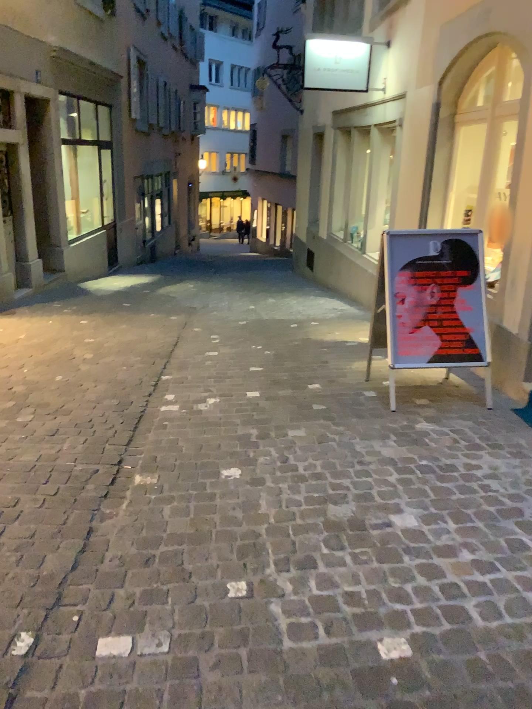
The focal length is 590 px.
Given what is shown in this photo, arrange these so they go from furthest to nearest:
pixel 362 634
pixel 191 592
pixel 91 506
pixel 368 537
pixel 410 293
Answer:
1. pixel 410 293
2. pixel 91 506
3. pixel 368 537
4. pixel 191 592
5. pixel 362 634

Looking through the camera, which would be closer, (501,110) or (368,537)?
(368,537)

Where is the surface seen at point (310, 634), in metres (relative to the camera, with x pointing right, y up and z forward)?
(0.14, -0.88, 1.81)

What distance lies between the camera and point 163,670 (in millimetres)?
1679

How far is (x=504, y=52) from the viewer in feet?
13.6

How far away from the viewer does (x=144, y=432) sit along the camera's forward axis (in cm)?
337

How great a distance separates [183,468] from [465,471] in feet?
4.50

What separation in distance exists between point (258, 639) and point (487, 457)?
1.68m

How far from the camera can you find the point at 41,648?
175cm

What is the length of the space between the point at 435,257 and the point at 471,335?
2.15 feet

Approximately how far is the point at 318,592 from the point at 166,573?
21.5 inches

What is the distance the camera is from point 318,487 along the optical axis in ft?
8.84

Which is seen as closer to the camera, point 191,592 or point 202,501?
point 191,592

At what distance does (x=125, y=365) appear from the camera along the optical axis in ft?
15.2

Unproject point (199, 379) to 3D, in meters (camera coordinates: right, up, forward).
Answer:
(-0.48, -0.24, 4.34)

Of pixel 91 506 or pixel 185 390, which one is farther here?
pixel 185 390

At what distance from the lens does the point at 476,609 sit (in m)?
1.89

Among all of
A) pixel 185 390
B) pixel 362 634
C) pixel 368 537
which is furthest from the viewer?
pixel 185 390

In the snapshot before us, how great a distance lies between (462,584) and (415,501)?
1.82 feet

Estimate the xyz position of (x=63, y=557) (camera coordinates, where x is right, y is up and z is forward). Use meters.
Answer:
(-0.75, -0.78, 2.19)

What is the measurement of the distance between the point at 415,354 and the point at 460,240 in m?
0.80

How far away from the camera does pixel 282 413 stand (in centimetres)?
366

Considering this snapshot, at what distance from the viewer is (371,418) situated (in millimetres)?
3547
